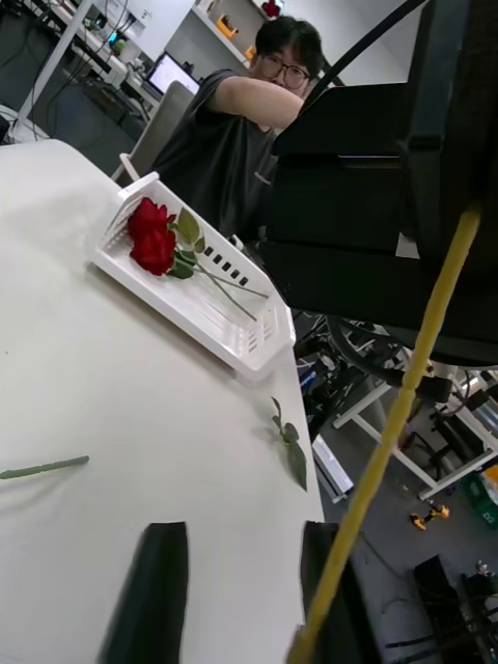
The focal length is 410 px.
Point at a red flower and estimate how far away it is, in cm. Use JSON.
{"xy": [153, 243], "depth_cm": 70.1}
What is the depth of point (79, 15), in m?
2.23
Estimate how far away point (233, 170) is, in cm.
122.7
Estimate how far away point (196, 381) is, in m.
0.62
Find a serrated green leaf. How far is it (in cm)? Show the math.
Location: (189, 229)
Edges: (180, 212), (195, 242)
Apparent size = sqrt((195 - 180)**2 + (242 - 212)**2) = 34 px
Actual size ~ 6.6 cm
Distance = focal length * actual size / apparent size = 410 * 6.6 / 34 = 79.6 cm
